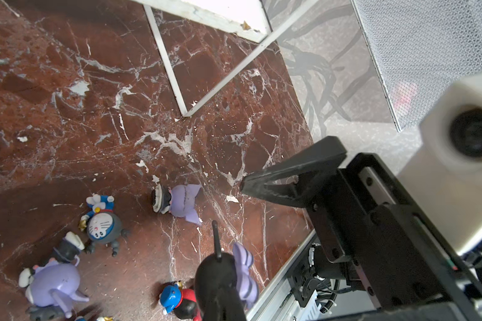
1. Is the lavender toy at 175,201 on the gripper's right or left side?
left
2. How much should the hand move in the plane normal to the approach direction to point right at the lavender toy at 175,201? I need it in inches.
2.2 inches to the left, 1.7 inches down
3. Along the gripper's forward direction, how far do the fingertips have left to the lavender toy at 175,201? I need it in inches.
6.0 inches
